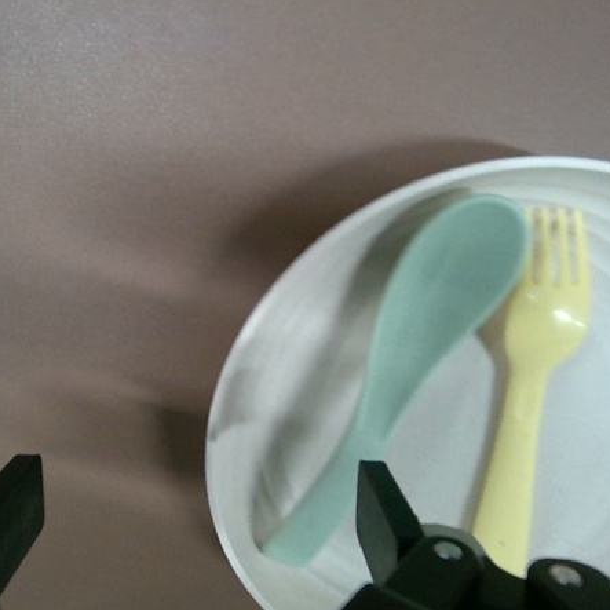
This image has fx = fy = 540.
Query: Approach-axis distance from fingertips to the fork at (x=550, y=303), please. Report lengths in centimeters.
Result: In the gripper's forward direction, the gap from the tips to the fork at (x=550, y=303) measures 1.8 centimetres.
Query: How far to go forward till I'm level with the speckled off-white plate at (x=287, y=395), in centimeters?
Result: Only counting the approach direction, the speckled off-white plate at (x=287, y=395) is forward of the fingertip plane by 3.6 centimetres.
Query: What is the lateral distance, with direction, from the gripper tips to the speckled off-white plate at (x=287, y=395), in centimeters?
Result: Lining my fingers up with the speckled off-white plate at (x=287, y=395) takes a sideways move of 3.0 centimetres right.
Query: to point at the teal spoon at (x=460, y=265) how must the gripper move in left right and up down
Report lengths in centimeters.
Result: To aim the arm at the teal spoon at (x=460, y=265), jog it 8.2 centimetres right and 6.9 centimetres up.
Query: Should you shift left or right to be lined up with the fork at (x=550, y=303)?
Result: The side of the gripper that the fork at (x=550, y=303) is on is the right.
